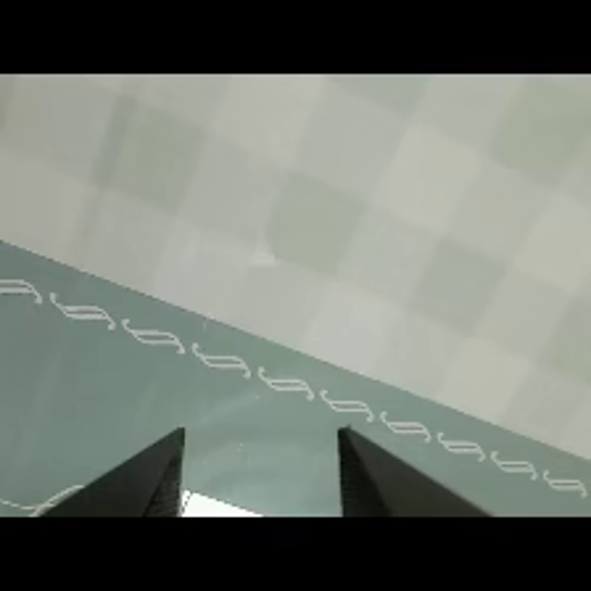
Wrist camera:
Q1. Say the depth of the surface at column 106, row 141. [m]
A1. around 0.260 m

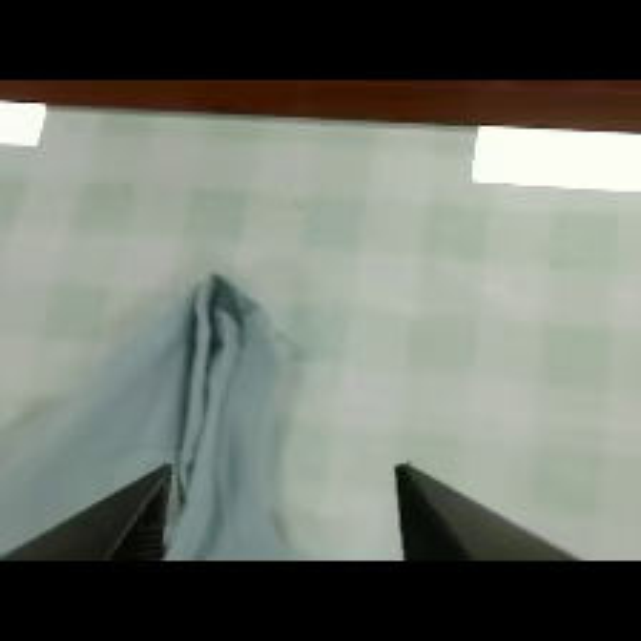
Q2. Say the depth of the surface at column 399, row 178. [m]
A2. around 0.432 m

